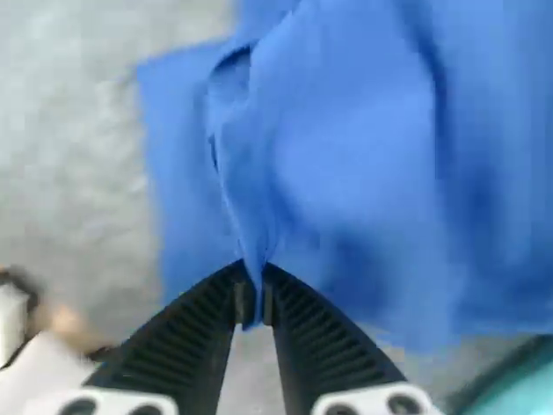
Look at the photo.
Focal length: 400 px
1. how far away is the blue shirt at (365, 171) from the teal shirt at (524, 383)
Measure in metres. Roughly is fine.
0.11 m
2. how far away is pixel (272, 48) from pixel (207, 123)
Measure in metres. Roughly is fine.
0.03 m
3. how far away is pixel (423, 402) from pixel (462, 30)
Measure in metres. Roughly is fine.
0.10 m
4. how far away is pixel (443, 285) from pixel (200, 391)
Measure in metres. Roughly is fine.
0.11 m
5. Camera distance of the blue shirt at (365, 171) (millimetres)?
136 mm
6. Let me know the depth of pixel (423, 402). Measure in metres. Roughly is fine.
0.07 m
